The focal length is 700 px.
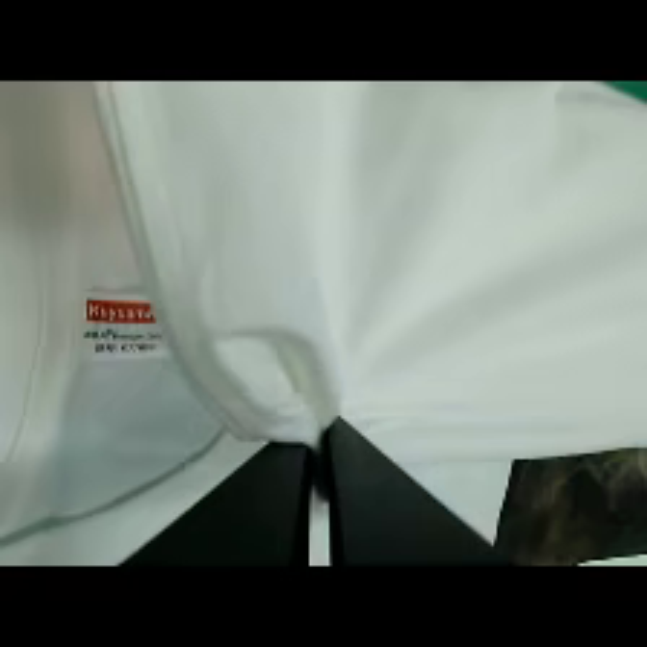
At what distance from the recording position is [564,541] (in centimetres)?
31.6

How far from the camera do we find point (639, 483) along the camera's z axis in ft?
1.068

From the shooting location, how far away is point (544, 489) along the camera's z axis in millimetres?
304

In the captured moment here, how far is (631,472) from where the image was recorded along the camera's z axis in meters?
0.322

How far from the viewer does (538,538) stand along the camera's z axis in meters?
0.309

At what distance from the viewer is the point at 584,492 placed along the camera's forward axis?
0.314 meters
